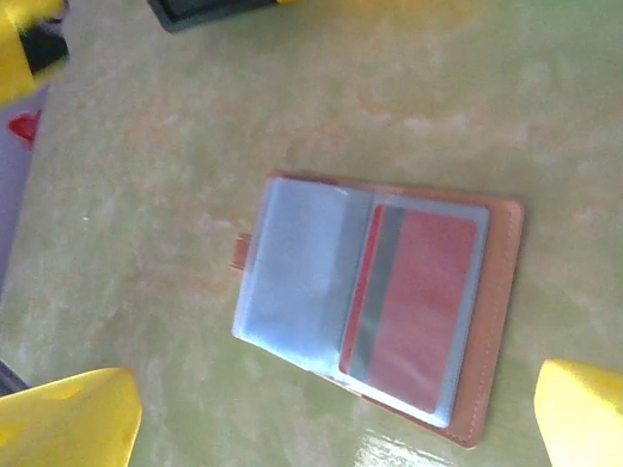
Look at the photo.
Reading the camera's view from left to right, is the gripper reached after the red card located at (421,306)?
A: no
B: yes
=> A
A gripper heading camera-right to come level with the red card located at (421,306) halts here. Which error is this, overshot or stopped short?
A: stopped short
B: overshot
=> A
